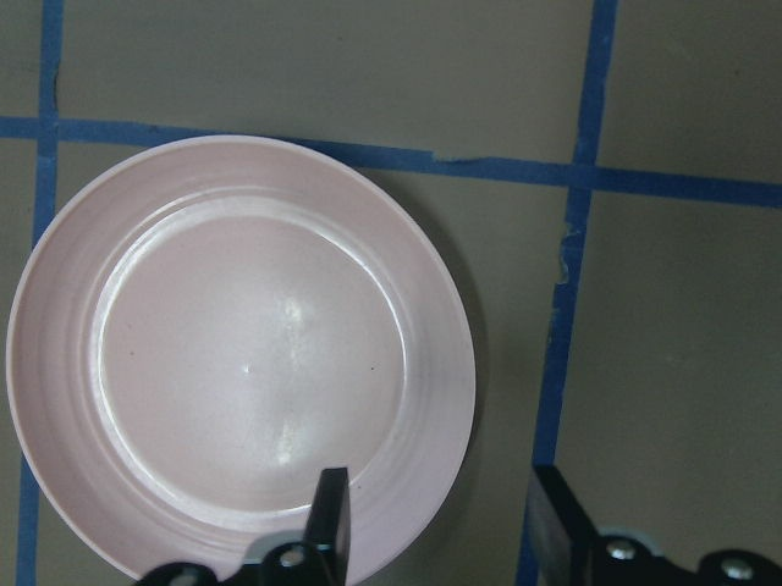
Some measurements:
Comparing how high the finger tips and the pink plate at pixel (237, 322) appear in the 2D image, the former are lower.
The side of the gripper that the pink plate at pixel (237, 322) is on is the left.
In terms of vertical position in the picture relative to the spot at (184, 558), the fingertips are further up.
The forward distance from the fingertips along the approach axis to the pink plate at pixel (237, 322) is 0.102 m.
